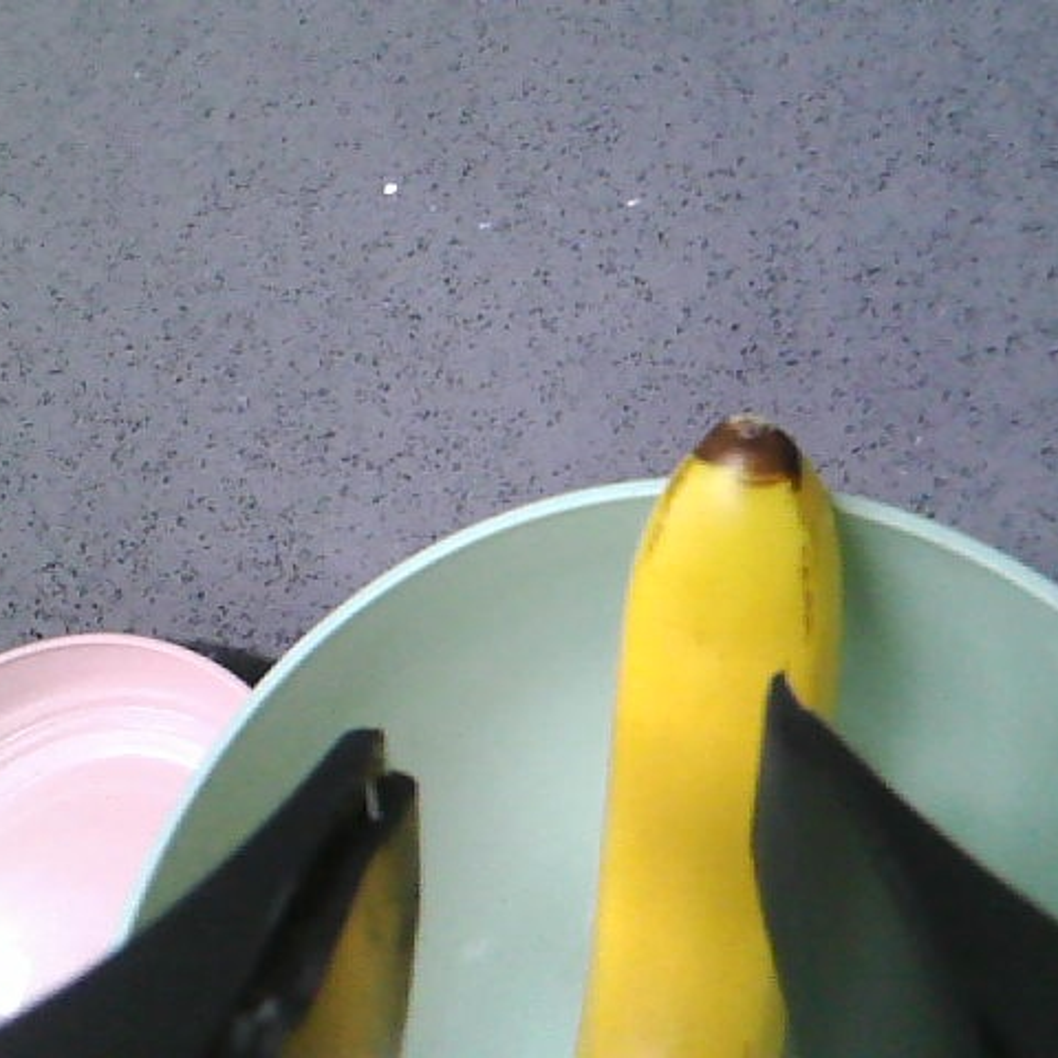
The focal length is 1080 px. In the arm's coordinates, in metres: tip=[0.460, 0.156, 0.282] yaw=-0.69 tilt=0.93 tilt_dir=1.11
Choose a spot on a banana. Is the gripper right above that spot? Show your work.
Banana: pixel (721, 708)
Spot straight below the gripper: (803, 986)
Offset right in the picture ≈ 0.005 m (measured in the arm's xy plane; from this camera angle, the point appears left of the landing spot)
Offset up in the picture ≈ 0.030 m
Picture right, in the arm's axes = (cos(yaw), sin(yaw)) = (cos(-0.69), sin(-0.69)) = (0.771, -0.637)
Picture up, in the arm's axes = (-sin(yaw), cos(yaw)) = (0.637, 0.771)
Move = offset right × picture right + offset up × picture up = 0.005 × (0.771, -0.637) + 0.030 × (0.637, 0.771) = (0.023, 0.020) m
Goal = tip + move = (0.460, 0.156) + (0.023, 0.020) = (0.483, 0.176) m
Length of the move = √(0.023² + 0.020²) = 0.030 m
Lined up (within 0.02 m)? 0.030 ≥ 0.02, so no
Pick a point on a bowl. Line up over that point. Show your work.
Bowl: pixel (1003, 660)
Spot straight below the gripper: (803, 986)
Offset right in the picture ≈ 0.051 m
Offset up in the picture ≈ 0.041 m
Picture right, in the arm's axes = (cos(yaw), sin(yaw)) = (cos(-0.69), sin(-0.69)) = (0.771, -0.637)
Picture up, in the arm's axes = (-sin(yaw), cos(yaw)) = (0.637, 0.771)
Move = offset right × picture right + offset up × picture up = 0.051 × (0.771, -0.637) + 0.041 × (0.637, 0.771) = (0.065, -0.001) m
Goal = tip + move = (0.460, 0.156) + (0.065, -0.001) = (0.525, 0.155) m
Length of the move = √(0.065² + (-0.001)²) = 0.065 m
Lined up before moving (within 0.02 m)? 0.065 ≥ 0.02, so no
